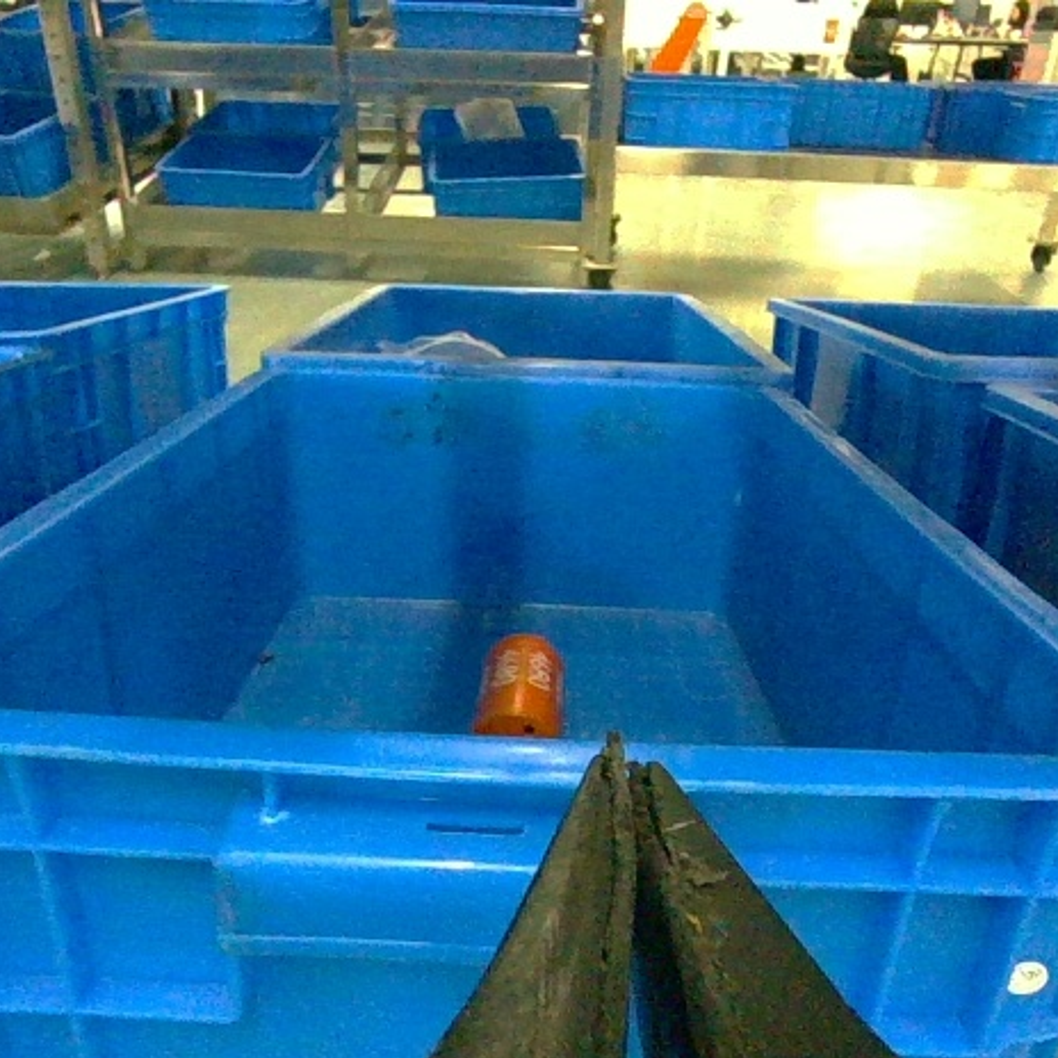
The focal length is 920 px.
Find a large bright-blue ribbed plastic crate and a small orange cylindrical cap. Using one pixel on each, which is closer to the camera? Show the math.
Large bright-blue ribbed plastic crate: at (452, 856), depth ≈ 18.2 cm
Small orange cylindrical cap: at (518, 685), depth ≈ 45.0 cm
Depths: 18.2 < 45.0
Closer to the camera: large bright-blue ribbed plastic crate
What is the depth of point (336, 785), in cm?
18.6
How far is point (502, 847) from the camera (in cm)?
18.4
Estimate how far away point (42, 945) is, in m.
0.21
